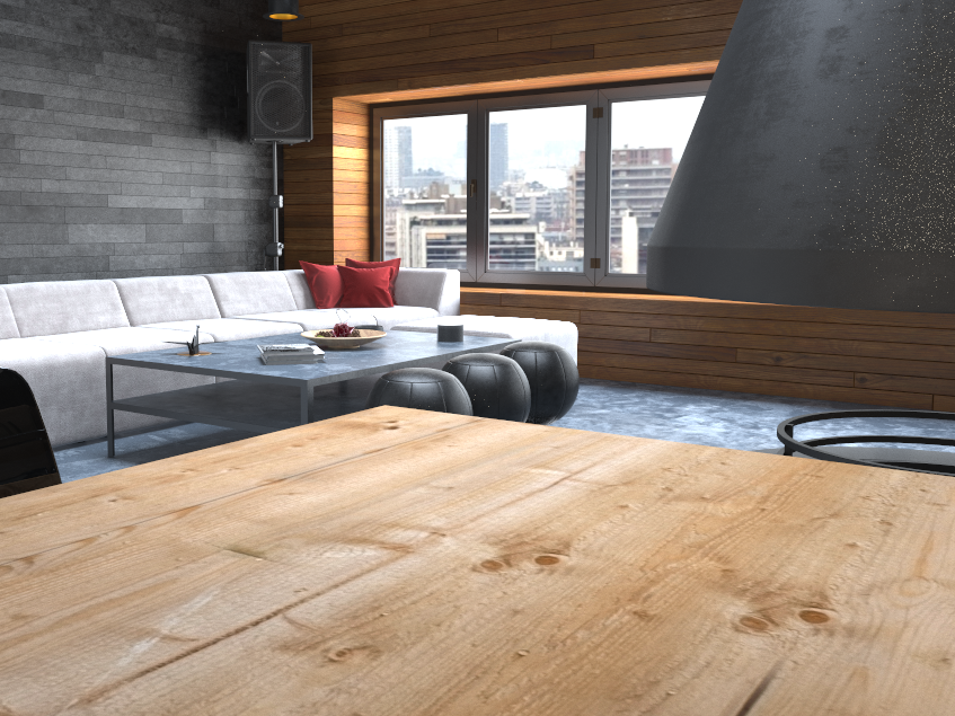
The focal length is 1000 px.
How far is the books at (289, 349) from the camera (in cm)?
410.3
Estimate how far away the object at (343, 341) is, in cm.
459.2
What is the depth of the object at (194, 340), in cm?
429.7
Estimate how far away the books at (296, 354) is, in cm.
414.2
